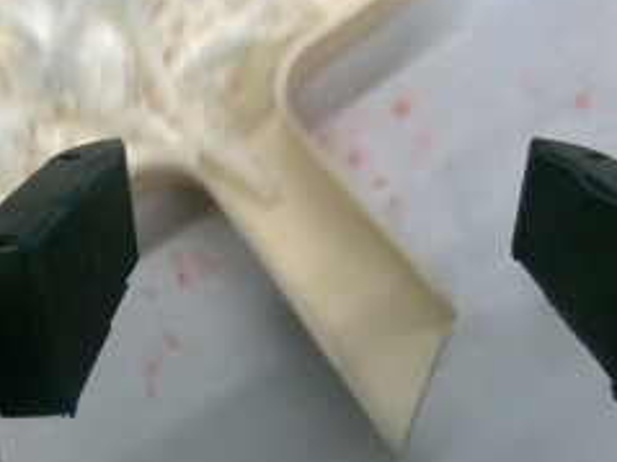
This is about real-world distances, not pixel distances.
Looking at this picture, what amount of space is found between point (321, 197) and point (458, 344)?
4.8cm

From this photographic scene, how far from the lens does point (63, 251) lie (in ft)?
0.26

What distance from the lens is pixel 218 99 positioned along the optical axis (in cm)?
13.8

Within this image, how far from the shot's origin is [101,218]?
0.09 m

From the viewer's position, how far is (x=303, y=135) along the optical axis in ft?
0.48

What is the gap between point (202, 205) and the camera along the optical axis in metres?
0.14

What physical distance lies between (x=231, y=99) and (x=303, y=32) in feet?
0.08

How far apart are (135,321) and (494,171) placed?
0.10m

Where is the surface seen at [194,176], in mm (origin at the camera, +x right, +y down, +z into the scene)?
(-29, -14, 140)

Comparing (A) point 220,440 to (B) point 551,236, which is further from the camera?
(A) point 220,440

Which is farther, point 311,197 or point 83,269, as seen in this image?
point 311,197

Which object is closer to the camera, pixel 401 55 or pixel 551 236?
pixel 551 236

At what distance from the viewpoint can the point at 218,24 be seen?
0.446ft

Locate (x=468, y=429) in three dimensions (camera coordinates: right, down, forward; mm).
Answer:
(36, 45, 128)

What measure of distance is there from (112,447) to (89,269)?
6.4 centimetres

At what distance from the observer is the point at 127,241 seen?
0.346 feet

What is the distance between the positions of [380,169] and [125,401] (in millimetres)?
85

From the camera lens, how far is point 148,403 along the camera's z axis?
0.13 m

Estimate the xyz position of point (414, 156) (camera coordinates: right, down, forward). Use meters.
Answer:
(0.027, -0.019, 0.143)

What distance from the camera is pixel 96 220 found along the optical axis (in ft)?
0.30

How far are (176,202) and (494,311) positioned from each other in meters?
0.08
